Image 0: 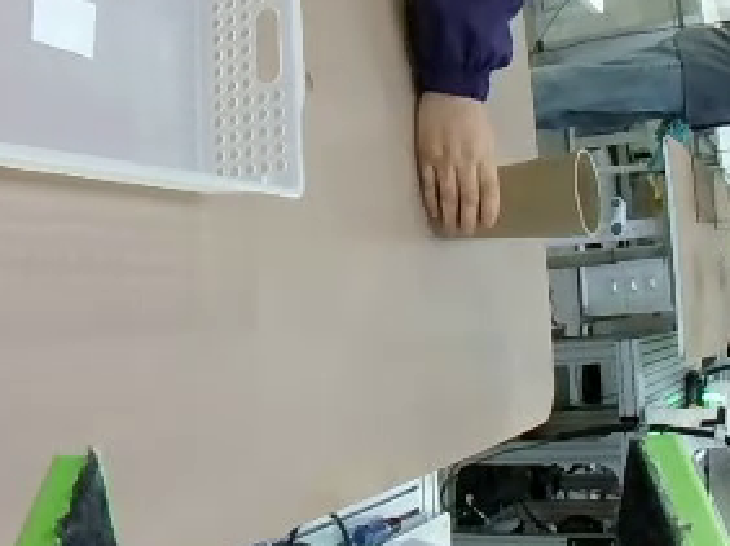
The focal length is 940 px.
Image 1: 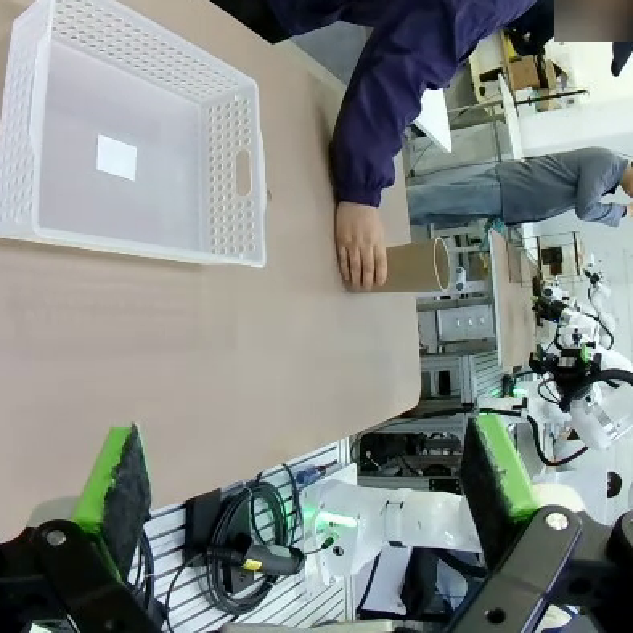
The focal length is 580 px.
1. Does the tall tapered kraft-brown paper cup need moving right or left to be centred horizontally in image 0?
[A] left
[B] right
[A]
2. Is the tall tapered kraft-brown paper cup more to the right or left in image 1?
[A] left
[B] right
[B]
